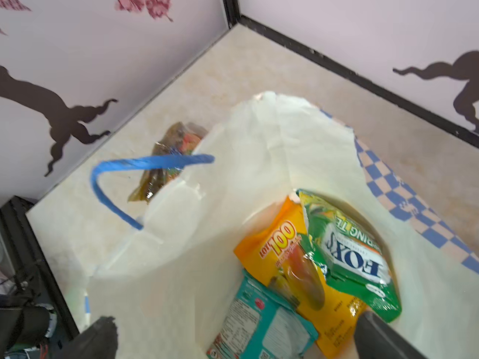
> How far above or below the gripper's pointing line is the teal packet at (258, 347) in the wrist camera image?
Down: 25.5 cm.
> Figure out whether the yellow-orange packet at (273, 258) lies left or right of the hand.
Right.
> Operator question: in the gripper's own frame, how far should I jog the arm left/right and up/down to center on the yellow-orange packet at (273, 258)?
Right: 5.4 cm, down: 17.1 cm.
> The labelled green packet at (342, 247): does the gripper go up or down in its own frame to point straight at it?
Down.
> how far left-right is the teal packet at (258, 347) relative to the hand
Right: 3.0 cm.
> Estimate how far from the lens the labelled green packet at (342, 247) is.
28.0 cm.
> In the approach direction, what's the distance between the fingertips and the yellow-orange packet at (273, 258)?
23.1 cm.
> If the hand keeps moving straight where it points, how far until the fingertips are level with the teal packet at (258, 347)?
15.6 cm.
